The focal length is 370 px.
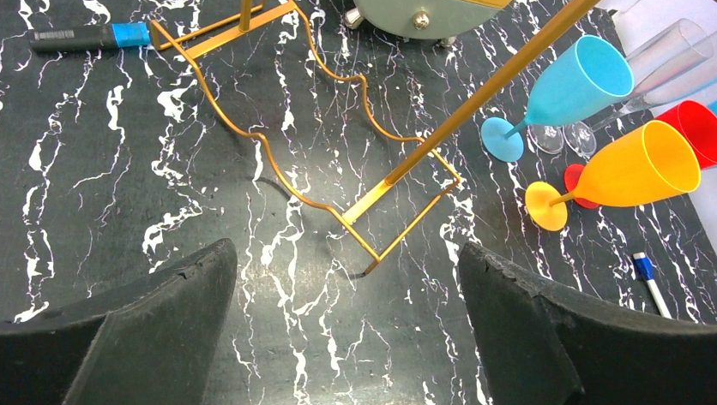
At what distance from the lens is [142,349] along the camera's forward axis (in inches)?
3.21

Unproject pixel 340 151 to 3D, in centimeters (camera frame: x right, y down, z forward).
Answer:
(-2.1, -6.0, 44.5)

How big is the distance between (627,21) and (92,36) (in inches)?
39.44

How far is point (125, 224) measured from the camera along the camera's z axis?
336mm

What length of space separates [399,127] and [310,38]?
16.5cm

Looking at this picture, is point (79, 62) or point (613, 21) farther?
point (613, 21)

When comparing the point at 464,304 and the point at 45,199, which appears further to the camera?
the point at 464,304

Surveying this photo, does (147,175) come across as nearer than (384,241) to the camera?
Yes

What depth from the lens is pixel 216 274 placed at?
12.7cm

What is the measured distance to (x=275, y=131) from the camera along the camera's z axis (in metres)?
0.424

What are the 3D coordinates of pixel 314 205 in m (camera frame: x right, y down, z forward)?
(-0.047, 0.004, 0.394)

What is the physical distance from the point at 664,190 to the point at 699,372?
42.4cm

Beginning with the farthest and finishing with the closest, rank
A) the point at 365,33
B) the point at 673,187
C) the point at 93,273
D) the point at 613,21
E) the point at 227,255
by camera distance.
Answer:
1. the point at 613,21
2. the point at 365,33
3. the point at 673,187
4. the point at 93,273
5. the point at 227,255

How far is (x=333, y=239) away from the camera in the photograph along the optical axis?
1.317 feet

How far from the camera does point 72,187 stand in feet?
1.085

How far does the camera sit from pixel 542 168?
21.98 inches

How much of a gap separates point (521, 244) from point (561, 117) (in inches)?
6.55

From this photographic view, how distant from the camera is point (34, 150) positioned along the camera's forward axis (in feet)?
1.085

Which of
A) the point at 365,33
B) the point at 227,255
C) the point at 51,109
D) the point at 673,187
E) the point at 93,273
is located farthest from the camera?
the point at 365,33

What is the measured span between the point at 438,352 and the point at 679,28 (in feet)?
1.470

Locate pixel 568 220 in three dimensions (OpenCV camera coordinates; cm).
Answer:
(30.4, 2.6, 53.9)

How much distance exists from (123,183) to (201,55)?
6.90 inches

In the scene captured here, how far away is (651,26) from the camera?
2.546 feet
